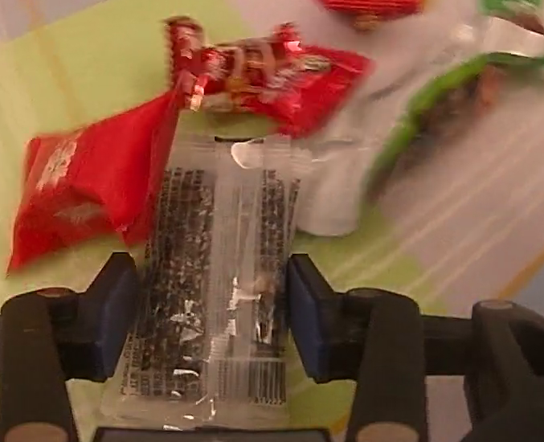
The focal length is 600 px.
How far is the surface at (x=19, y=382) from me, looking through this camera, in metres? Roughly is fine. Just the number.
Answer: 0.07
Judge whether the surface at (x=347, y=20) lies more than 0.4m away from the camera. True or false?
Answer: false
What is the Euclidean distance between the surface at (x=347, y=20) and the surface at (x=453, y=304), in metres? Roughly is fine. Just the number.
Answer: 0.11
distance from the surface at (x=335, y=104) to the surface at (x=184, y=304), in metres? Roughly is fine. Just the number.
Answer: 0.08
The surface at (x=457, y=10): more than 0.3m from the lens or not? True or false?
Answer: false
